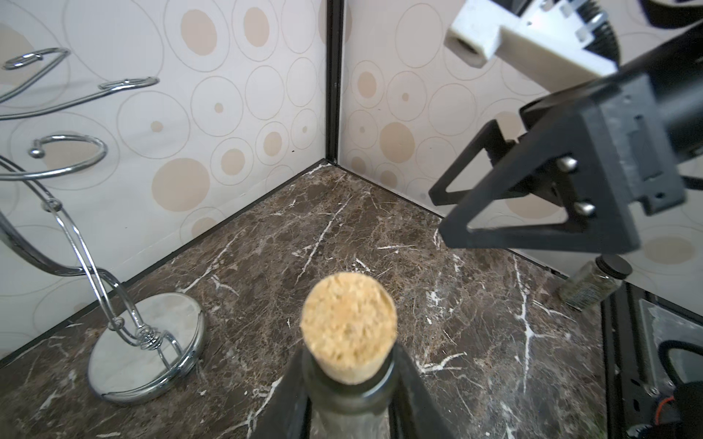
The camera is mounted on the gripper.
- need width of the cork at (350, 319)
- 2.3 centimetres
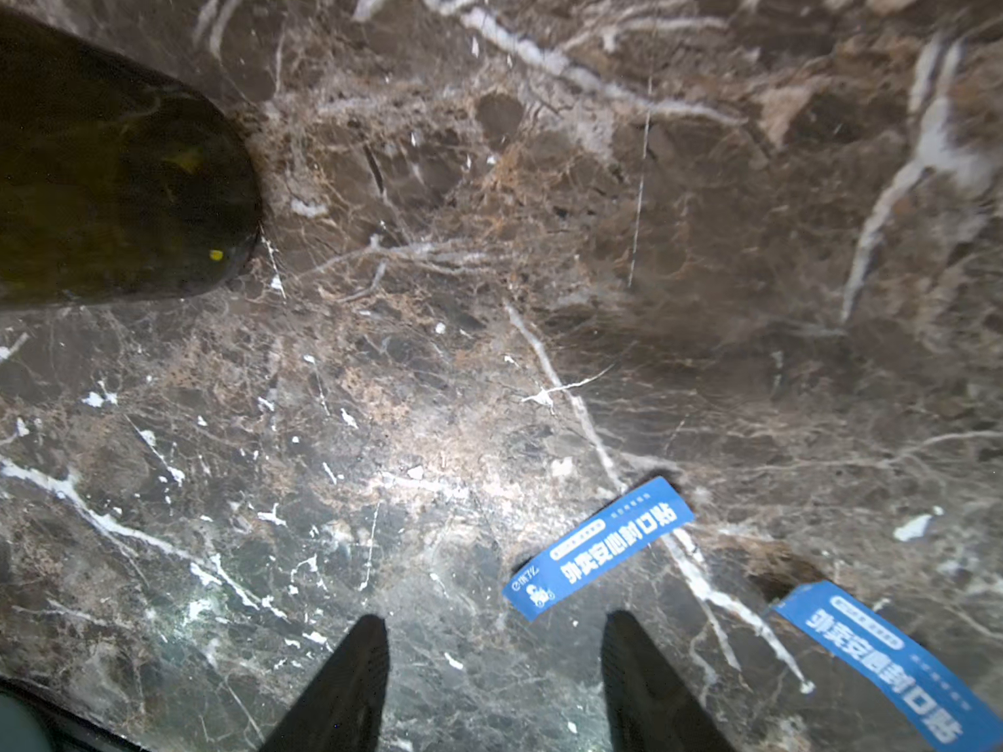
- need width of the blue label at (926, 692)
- 1.9 centimetres
